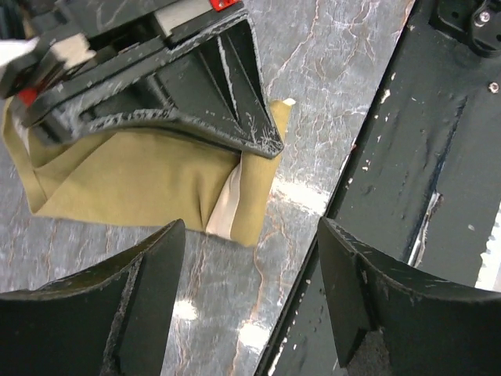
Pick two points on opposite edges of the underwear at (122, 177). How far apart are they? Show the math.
Real size ≈ 16.5 cm
Opposite edges: (11, 158), (266, 203)
Apparent size = √((266 − 11)² + (203 − 158)²) = 259 px
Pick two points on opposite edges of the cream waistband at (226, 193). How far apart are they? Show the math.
Real size ≈ 4.2 cm
Opposite edges: (218, 235), (232, 170)
Apparent size = √((232 − 218)² + (235 − 170)²) = 66 px
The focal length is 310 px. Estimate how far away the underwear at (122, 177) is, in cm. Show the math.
Distance = focal length × real size / apparent size = 310 × 16.5 / 259 = 19.7 cm
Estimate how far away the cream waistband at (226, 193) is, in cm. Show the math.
Distance = focal length × real size / apparent size = 310 × 4.2 / 66 = 19.7 cm
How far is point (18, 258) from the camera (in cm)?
18.9
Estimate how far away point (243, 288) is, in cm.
20.3
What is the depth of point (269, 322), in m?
0.202
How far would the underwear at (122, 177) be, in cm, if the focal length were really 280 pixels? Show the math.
Distance = focal length × real size / apparent size = 280 × 16.5 / 259 = 17.8 cm
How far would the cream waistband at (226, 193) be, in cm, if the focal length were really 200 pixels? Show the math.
Distance = focal length × real size / apparent size = 200 × 4.2 / 66 = 12.7 cm
